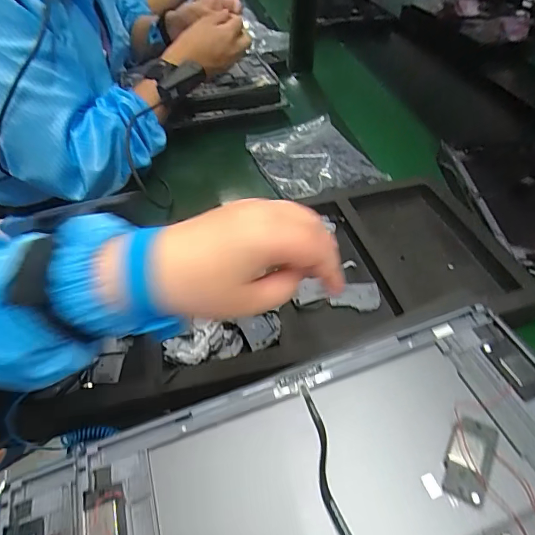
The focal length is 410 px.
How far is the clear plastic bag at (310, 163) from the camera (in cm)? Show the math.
Opposite edges: (247, 136), (391, 179)
Real size ≈ 21.6 cm
Size in pixels = √((391 − 247)² + (179 − 136)²) = 150 px
Distance from the camera = focal length × real size ÷ size in pixels = 410 × 21.6 ÷ 150 = 59.0 cm
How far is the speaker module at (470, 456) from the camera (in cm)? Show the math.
Opposite edges: (478, 420), (458, 499)
Real size ≈ 4.0 cm
Size in pixels = √((478 − 458)² + (499 − 420)²) = 81 px
Distance from the camera = focal length × real size ÷ size in pixels = 410 × 4.0 ÷ 81 = 20.2 cm
